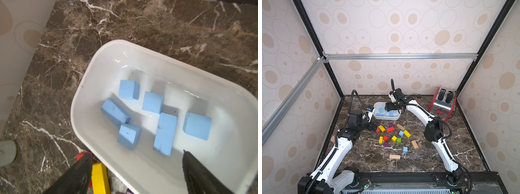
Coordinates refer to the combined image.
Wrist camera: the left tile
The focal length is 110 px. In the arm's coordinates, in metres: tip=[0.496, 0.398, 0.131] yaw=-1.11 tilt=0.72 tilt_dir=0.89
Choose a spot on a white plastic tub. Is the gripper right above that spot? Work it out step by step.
White plastic tub: pixel (83, 94)
Going straight down, the gripper lands at: (156, 138)
Offset right in the picture ≈ -0.125 m
Offset up in the picture ≈ 0.072 m
Picture right, in the arm's axes = (cos(yaw), sin(yaw)) = (cos(-1.11), sin(-1.11)) = (0.445, -0.896)
Picture up, in the arm's axes = (-sin(yaw), cos(yaw)) = (0.896, 0.445)
Move = offset right × picture right + offset up × picture up = -0.125 × (0.445, -0.896) + 0.072 × (0.896, 0.445) = (0.009, 0.144) m
Goal = tip + move = (0.496, 0.398) + (0.009, 0.144) = (0.505, 0.542) m
Length of the move = √(0.009² + 0.144²) = 0.144 m
Lined up (within 0.02 m)? 0.144 ≥ 0.02, so no
